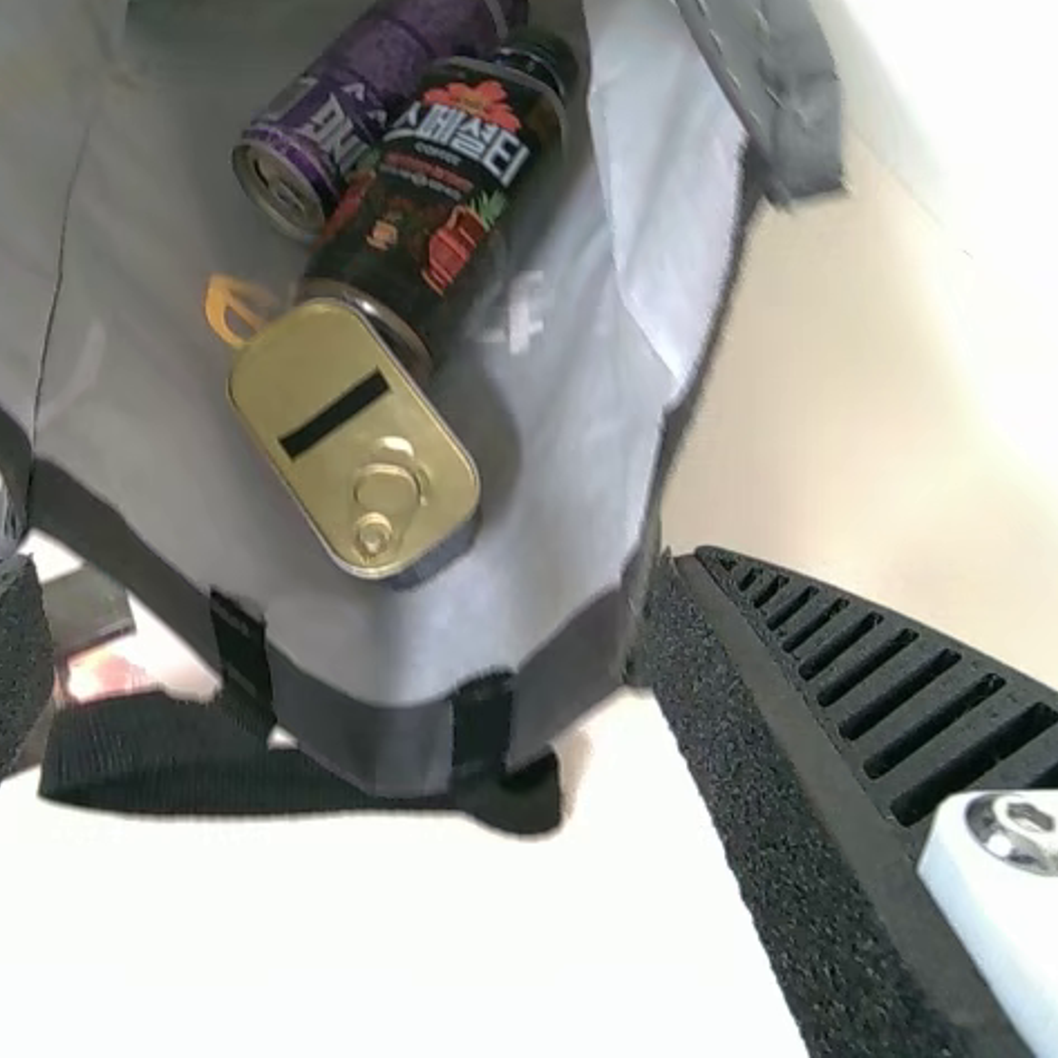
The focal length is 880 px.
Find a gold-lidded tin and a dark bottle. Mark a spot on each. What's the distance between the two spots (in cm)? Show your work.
Gold-lidded tin: at (370, 459), depth ≈ 29.7 cm
Dark bottle: at (408, 251), depth ≈ 31.3 cm
Offset in the image plane ≈ 7.6 cm
Depth offset = 31.3 - 29.7 = 1.6 cm
Straight-line distance = sqrt(offset in the image plane^2 + depth offset^2) = sqrt(7.6^2 + 1.6^2) = 7.8 cm
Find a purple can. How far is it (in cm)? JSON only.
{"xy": [300, 150], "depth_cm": 35.5}
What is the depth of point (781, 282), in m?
0.368
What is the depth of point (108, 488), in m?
0.235
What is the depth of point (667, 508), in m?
0.334
